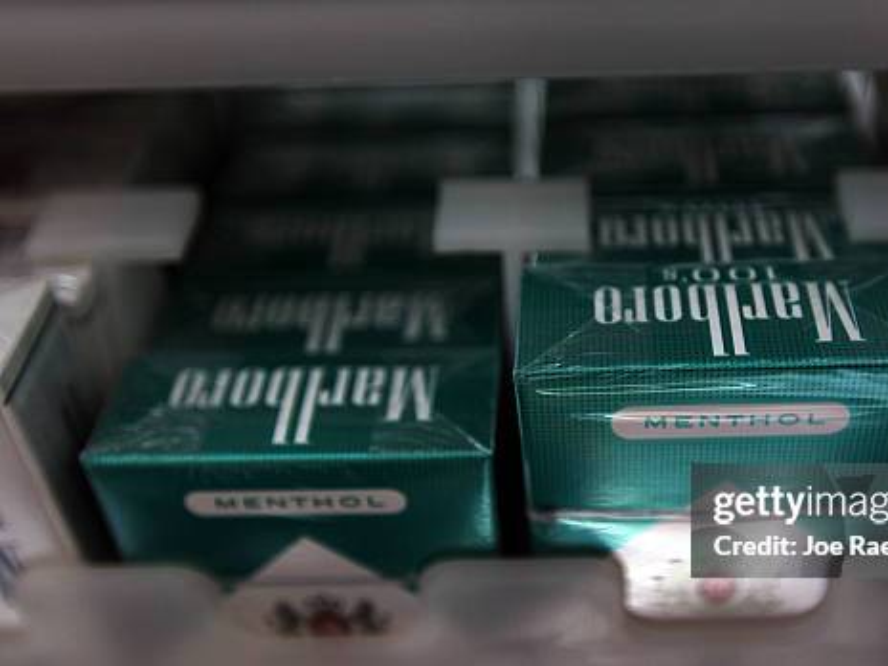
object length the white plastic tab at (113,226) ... 2.4 centimeters
